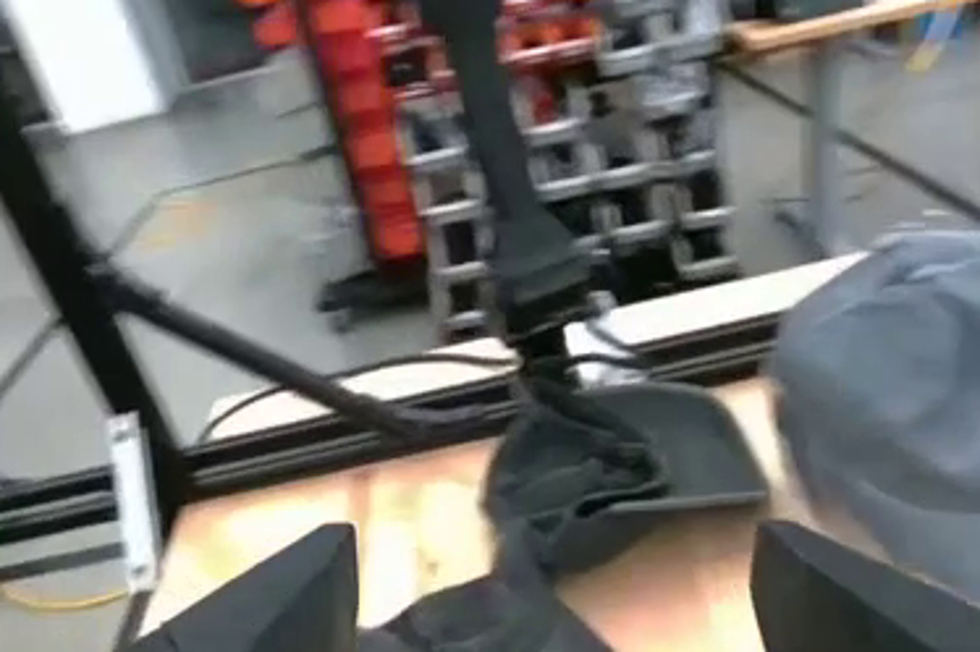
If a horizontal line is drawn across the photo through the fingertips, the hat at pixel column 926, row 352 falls above it.
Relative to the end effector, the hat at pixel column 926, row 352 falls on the right.
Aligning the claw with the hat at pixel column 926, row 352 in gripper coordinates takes 22.8 centimetres to the right and 6.9 centimetres down.
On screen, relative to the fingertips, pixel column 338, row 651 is lower.
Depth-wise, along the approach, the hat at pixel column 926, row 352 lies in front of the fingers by 32.5 centimetres.
